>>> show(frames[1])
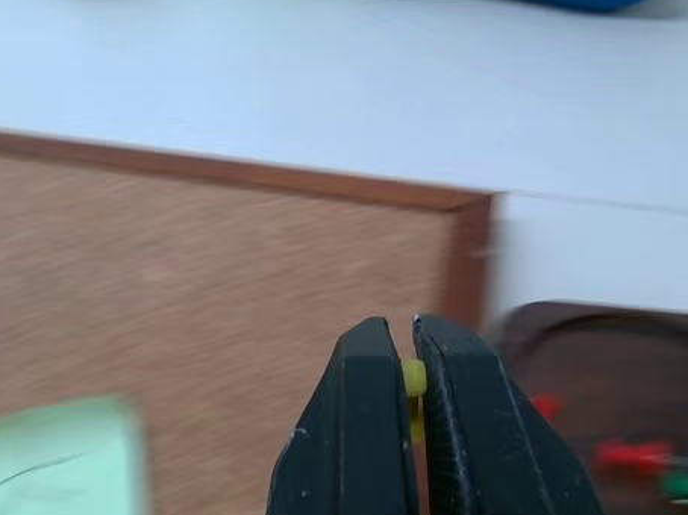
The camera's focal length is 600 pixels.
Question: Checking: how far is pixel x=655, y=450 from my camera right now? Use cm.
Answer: 14.5

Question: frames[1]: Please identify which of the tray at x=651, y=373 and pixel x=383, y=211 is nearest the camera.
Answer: tray at x=651, y=373

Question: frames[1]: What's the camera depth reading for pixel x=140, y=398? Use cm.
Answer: 16.2

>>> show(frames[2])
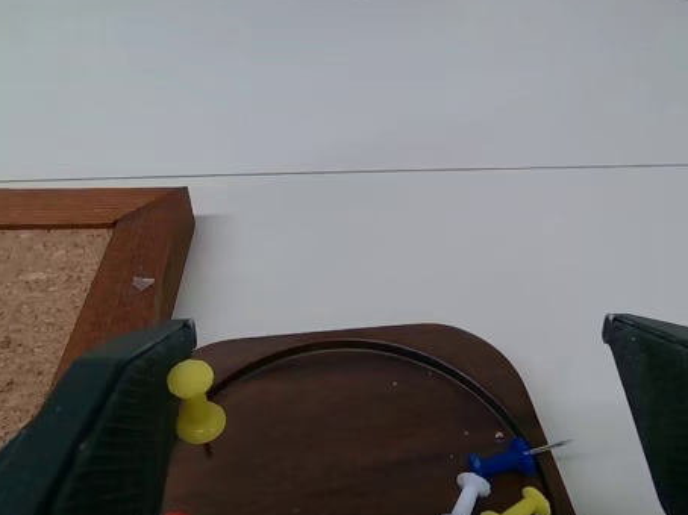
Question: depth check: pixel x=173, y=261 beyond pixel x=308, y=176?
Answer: No.

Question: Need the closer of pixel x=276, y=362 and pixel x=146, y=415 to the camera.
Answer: pixel x=146, y=415

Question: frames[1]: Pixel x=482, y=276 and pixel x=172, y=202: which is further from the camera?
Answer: pixel x=172, y=202

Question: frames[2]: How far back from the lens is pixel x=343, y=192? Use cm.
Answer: 20.1

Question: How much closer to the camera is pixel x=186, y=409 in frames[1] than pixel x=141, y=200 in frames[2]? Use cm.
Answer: 2.5

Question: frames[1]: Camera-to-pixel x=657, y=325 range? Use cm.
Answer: 17.8

